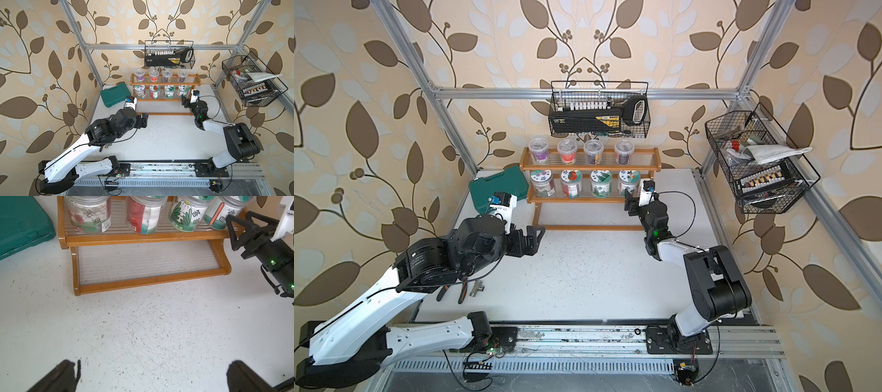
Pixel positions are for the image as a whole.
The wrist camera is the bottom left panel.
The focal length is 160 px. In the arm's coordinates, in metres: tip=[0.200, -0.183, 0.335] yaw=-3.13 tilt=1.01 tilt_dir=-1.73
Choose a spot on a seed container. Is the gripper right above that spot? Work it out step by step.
Seed container: pixel (227, 206)
Spot straight below the gripper: (116, 373)
Error right in the picture ≈ 0.206 m
Error up in the picture ≈ 0.320 m
Picture right, in the arm's axes = (cos(yaw), sin(yaw)) = (cos(-3.13), sin(-3.13)) = (-1.000, -0.012)
Picture up, in the arm's axes = (-sin(yaw), cos(yaw)) = (0.012, -1.000)
Move = error right · picture right + error up · picture up = 0.206 · (-1.000, -0.012) + 0.320 · (0.012, -1.000) = (-0.202, -0.322) m
Target = tip + move = (0.200, -0.183) + (-0.202, -0.322) = (-0.002, -0.505) m
Distance to move = √((-0.202)² + (-0.322)²) = 0.380 m
Lined up (within 0.02 m)? 0.380 ≥ 0.02, so no
